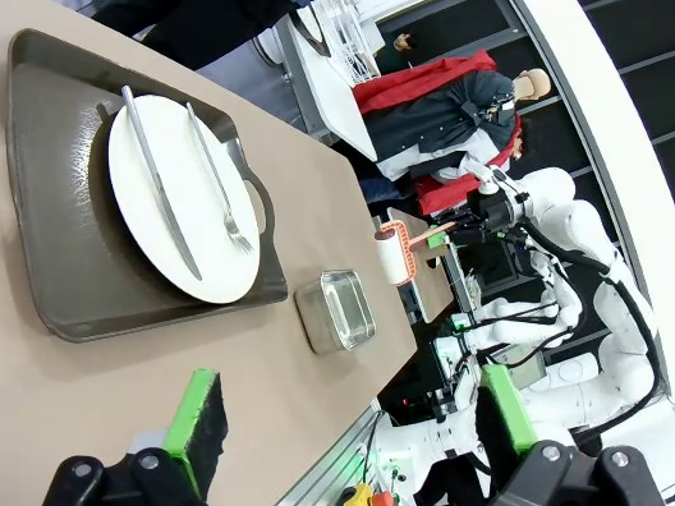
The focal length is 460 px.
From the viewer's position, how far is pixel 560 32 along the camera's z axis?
416.2cm

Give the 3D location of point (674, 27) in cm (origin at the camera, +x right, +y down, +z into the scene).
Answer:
(359.8, -241.7, 361.2)

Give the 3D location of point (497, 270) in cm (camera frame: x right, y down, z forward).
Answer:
(169.2, 18.4, 471.1)

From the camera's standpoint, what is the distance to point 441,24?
493.1 centimetres

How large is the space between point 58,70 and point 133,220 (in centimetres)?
17.3

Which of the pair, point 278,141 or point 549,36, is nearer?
point 278,141

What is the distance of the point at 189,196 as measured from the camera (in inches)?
20.49

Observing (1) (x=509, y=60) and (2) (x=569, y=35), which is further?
(1) (x=509, y=60)

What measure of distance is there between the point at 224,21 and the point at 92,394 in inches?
39.41

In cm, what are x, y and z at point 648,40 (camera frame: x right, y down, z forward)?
(327.2, -224.3, 375.2)

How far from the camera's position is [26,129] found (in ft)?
1.079

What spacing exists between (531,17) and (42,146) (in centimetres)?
525.5

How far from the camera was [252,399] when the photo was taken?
20.16 inches

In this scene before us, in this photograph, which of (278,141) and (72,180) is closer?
(72,180)

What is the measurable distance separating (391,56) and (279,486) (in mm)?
4918

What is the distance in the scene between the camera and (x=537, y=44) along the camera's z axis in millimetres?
4458

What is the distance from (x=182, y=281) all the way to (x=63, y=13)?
1.103 feet

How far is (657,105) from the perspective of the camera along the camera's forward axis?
376.5cm

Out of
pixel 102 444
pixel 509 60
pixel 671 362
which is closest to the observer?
pixel 102 444

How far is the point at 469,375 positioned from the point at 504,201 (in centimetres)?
188.8

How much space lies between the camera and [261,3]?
101.4cm

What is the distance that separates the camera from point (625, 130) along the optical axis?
12.872 ft

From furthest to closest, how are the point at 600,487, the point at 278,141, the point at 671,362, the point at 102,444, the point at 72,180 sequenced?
the point at 671,362 > the point at 278,141 > the point at 72,180 > the point at 102,444 > the point at 600,487
